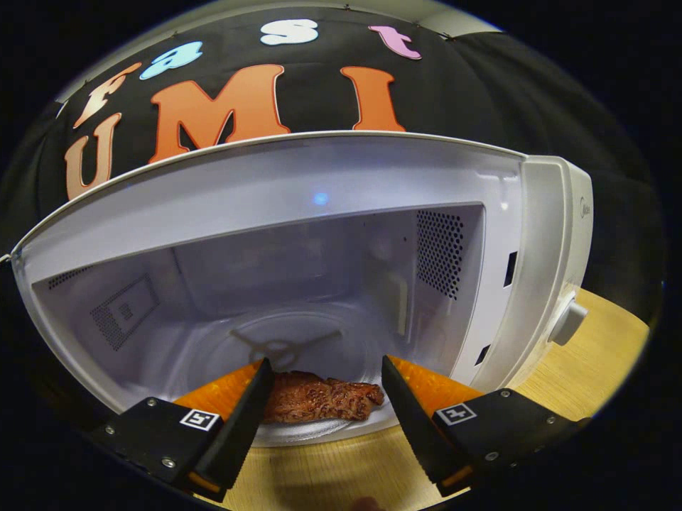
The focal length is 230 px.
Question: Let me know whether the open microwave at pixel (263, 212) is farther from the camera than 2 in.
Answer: Yes

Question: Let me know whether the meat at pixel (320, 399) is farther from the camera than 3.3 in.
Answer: Yes

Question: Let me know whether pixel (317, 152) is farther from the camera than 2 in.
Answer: Yes

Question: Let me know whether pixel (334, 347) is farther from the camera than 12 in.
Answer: No

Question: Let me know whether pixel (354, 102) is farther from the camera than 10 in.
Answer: Yes

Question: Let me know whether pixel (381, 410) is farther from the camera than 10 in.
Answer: No

